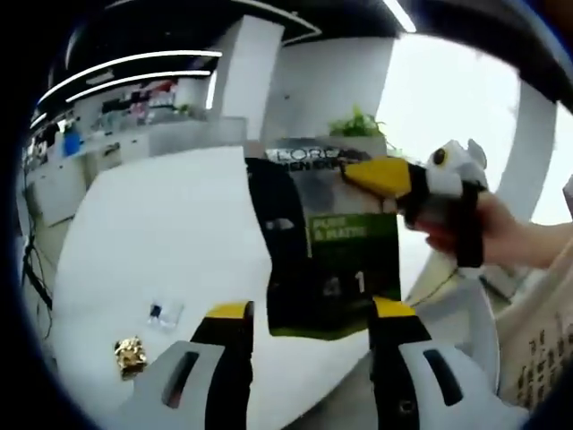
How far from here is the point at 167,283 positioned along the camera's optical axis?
0.823 ft

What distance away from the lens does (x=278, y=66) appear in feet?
8.516

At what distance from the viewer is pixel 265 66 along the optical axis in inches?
80.07

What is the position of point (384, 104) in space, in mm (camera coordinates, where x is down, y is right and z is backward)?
(-1444, 991, -1898)

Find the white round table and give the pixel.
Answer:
[134, 232]

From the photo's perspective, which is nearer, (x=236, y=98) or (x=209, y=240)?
(x=209, y=240)

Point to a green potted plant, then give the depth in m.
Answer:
[356, 125], 0.915 m

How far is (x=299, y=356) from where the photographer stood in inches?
8.35

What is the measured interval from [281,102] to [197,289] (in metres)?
3.354

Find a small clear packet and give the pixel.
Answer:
[163, 313]

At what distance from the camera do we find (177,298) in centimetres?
23.6

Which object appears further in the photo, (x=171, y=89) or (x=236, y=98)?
(x=171, y=89)

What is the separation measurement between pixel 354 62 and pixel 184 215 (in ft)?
9.132

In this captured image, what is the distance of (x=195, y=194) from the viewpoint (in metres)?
0.509

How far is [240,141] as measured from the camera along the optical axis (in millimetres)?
1833

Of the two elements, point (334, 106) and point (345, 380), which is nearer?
point (345, 380)

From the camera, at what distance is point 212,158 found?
0.824 meters

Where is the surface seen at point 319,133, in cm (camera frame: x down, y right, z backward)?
(-129.1, 21.4, -263.5)

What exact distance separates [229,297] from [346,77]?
2832 mm

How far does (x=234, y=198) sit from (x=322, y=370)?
0.487 m

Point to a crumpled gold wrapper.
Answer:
[130,355]
